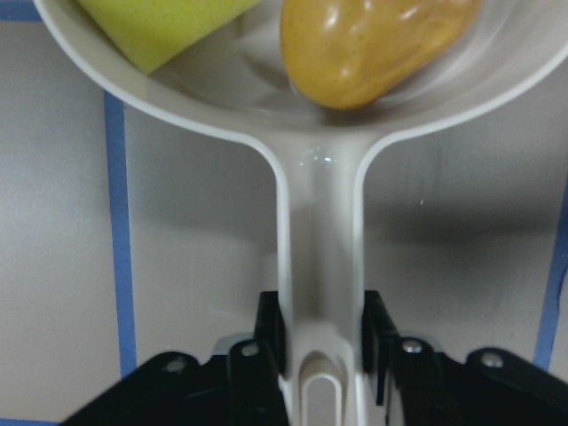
Less than 20 cm between the lens and the spot at x=348, y=225?
[A] No
[B] Yes
Answer: B
The spot at x=209, y=197 vs the spot at x=297, y=363, which is nearer the lens?
[A] the spot at x=297, y=363
[B] the spot at x=209, y=197
Answer: A
How far does the spot at x=363, y=328 lie from the point of view of this shot?
[A] 14.5 cm
[B] 3.3 cm
[C] 6.9 cm
[D] 1.6 cm
Answer: A
Let me know whether the spot at x=275, y=222 is farther from the camera than 17 cm.
[A] No
[B] Yes
Answer: B
How much more remote from the camera is the spot at x=472, y=45 than the spot at x=143, y=106?
[A] 2.8 cm
[B] 4.7 cm
Answer: B
